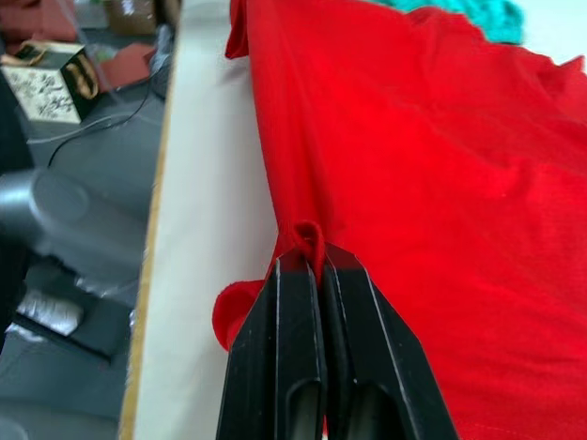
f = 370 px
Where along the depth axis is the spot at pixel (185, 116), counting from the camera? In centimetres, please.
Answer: 28.2 centimetres.
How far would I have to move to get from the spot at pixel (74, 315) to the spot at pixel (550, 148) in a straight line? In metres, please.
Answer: 0.958 metres.
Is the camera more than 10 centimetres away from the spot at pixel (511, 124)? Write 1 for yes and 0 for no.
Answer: 1
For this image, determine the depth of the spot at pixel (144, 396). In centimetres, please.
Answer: 15.2 centimetres.
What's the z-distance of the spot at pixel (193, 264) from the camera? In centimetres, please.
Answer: 19.7 centimetres.
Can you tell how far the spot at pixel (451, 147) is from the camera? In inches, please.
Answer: 9.9 inches.
